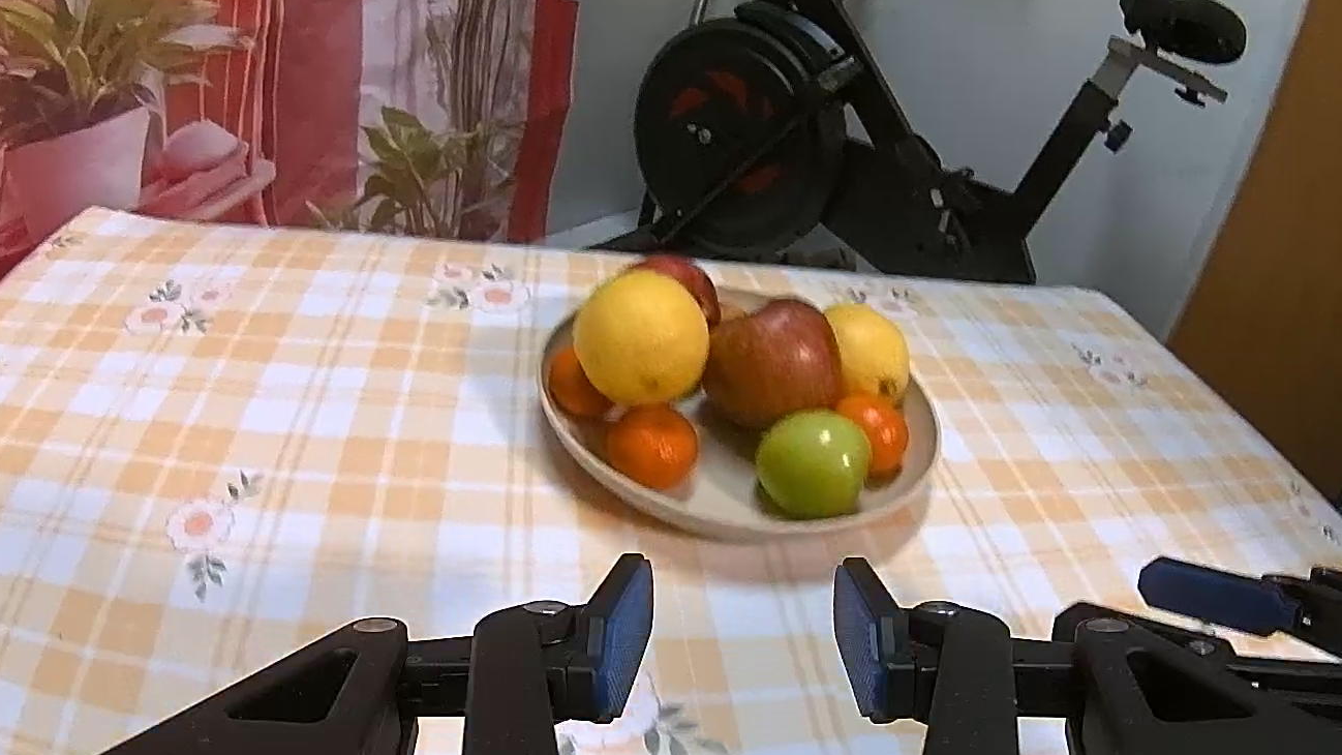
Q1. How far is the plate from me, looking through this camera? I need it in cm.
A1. I'd say 33.1 centimeters.

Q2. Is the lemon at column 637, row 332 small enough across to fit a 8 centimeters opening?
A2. Yes

